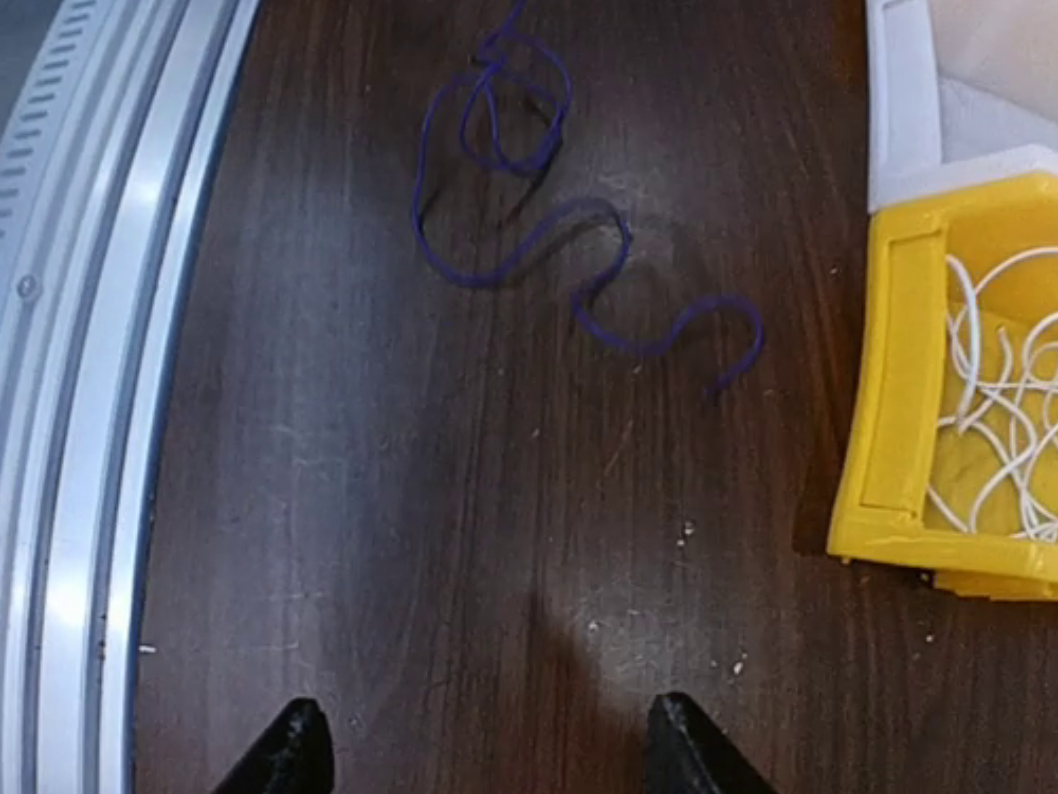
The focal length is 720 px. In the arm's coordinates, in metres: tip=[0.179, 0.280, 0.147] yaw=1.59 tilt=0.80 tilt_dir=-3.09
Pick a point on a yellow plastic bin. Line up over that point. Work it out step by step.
Yellow plastic bin: at (887, 524)
Spot straight below the gripper: (501, 679)
Gap right in the picture ≈ 0.110 m
Gap up in the picture ≈ 0.036 m
Picture right, in the arm's axes = (cos(yaw), sin(yaw)) = (cos(1.59), sin(1.59)) = (-0.019, 1.000)
Picture up, in the arm's axes = (-sin(yaw), cos(yaw)) = (-1.000, -0.019)
Move = gap right · picture right + gap up · picture up = 0.110 · (-0.019, 1.000) + 0.036 · (-1.000, -0.019) = (-0.038, 0.109) m
Goal = tip + move = (0.179, 0.280) + (-0.038, 0.109) = (0.141, 0.389) m
Distance to move = √((-0.038)² + 0.109²) = 0.115 m
Already lined up (within 0.02 m)? 0.115 ≥ 0.02, so no
